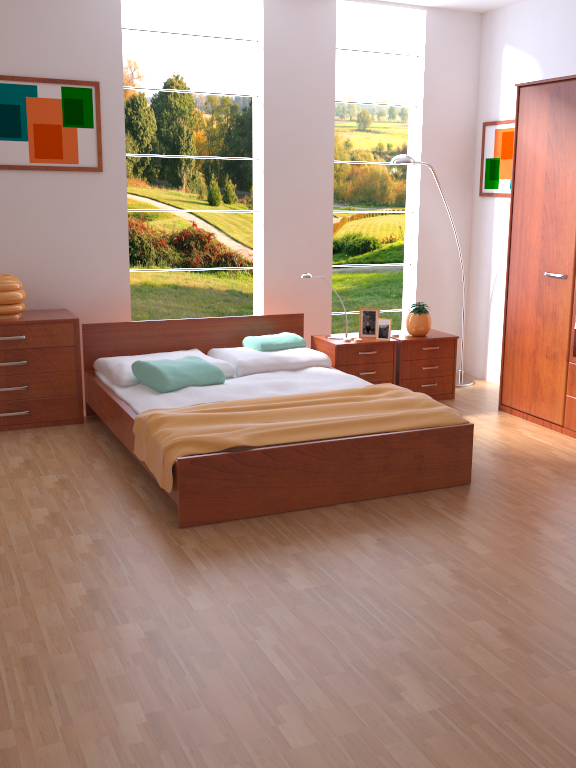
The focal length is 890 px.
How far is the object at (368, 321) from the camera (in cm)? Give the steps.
Edge pixels: (369, 308), (368, 338)
True size ≈ 19.5 cm
Apparent size = √((369 − 368)² + (338 − 308)²) = 30 px
Depth = focal length × true size / apparent size = 890 × 19.5 / 30 = 578.5 cm
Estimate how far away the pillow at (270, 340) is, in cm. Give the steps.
Edge pixels: (242, 346), (303, 338)
True size ≈ 38.4 cm
Apparent size = √((303 − 242)² + (346 − 338)²) = 62 px
Depth = focal length × true size / apparent size = 890 × 38.4 / 62 = 551.2 cm
